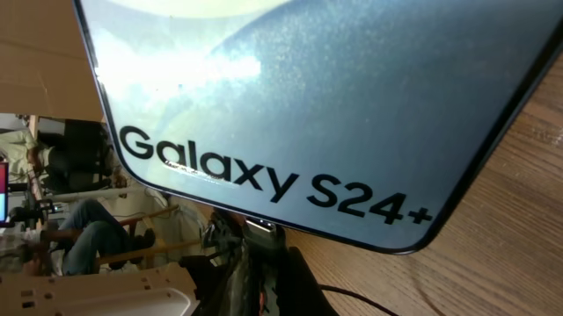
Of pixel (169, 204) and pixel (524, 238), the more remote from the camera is pixel (169, 204).
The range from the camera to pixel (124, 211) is 3.2 m.
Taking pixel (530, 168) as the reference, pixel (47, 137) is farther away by 3.0 m.
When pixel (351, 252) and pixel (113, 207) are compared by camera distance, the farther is pixel (113, 207).
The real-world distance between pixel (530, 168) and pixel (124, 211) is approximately 3.6 m.
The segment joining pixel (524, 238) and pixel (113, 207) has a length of 4.0 m.
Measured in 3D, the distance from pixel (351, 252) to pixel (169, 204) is 2.4 m.
